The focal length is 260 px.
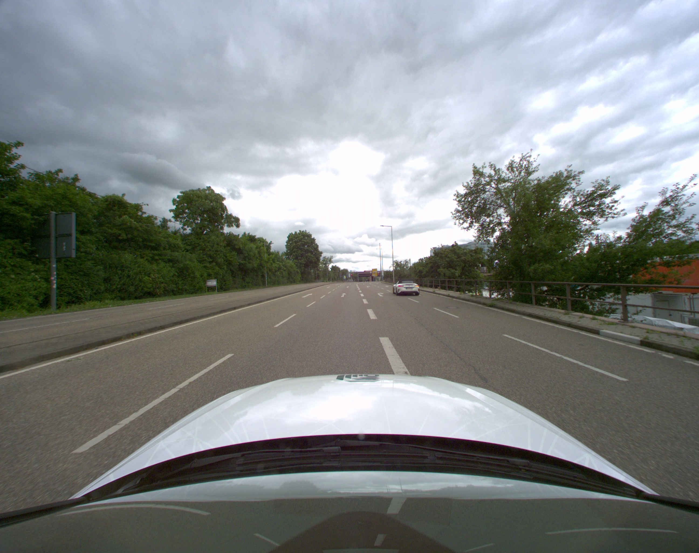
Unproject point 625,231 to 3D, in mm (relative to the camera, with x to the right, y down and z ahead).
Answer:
(9947, -1559, 9600)

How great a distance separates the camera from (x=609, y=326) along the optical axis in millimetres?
6692

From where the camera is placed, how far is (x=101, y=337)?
6.71m

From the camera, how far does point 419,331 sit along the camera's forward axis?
729 centimetres

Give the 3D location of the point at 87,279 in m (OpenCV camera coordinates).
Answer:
(-16.54, 0.29, 16.20)

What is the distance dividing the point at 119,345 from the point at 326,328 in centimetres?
511

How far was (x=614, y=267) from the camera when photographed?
11.1 meters

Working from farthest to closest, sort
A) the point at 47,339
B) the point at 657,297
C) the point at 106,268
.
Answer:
the point at 657,297 > the point at 106,268 > the point at 47,339

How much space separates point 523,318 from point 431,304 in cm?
524

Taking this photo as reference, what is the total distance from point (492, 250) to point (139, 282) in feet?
83.7

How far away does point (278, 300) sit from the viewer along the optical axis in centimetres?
1893

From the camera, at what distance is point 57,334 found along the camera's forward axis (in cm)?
773

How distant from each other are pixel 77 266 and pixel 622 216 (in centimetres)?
3095

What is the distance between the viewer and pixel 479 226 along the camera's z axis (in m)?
16.3

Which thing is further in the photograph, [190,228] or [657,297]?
[190,228]

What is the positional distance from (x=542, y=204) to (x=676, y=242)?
4.54 meters

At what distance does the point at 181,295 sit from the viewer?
2469 centimetres

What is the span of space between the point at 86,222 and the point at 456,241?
3404cm

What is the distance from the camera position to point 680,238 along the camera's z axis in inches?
363

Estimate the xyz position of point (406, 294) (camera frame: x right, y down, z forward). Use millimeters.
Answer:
(4389, 1661, 22176)

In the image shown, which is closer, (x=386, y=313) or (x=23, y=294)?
(x=386, y=313)

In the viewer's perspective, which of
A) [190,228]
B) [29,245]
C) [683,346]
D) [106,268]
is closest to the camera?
[683,346]

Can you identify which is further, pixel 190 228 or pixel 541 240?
pixel 190 228
